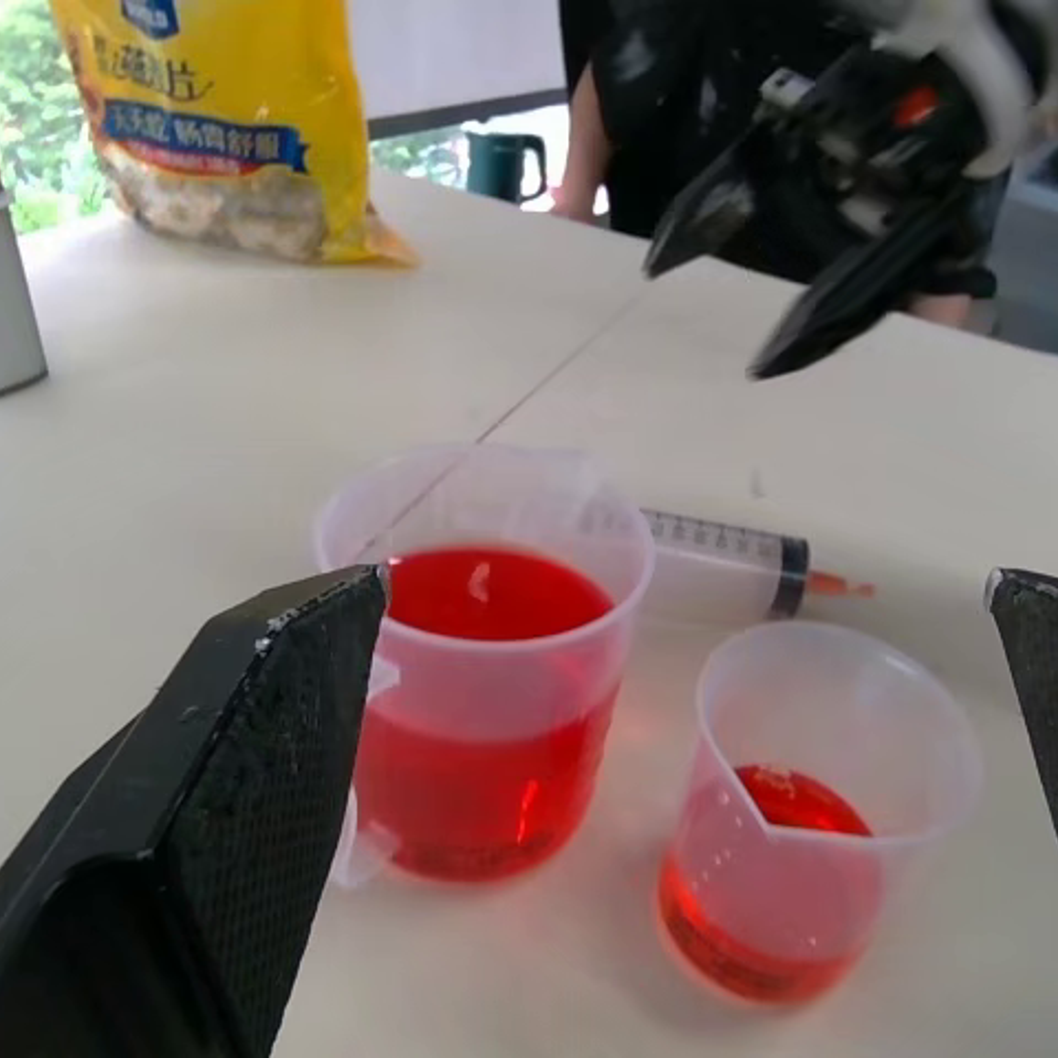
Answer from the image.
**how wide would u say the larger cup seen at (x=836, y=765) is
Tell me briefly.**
About 6.0 cm across.

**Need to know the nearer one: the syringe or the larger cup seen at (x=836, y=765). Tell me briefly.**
Closer: the larger cup

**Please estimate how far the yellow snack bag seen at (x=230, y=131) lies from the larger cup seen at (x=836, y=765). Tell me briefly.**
My estimate is 51.9 cm.

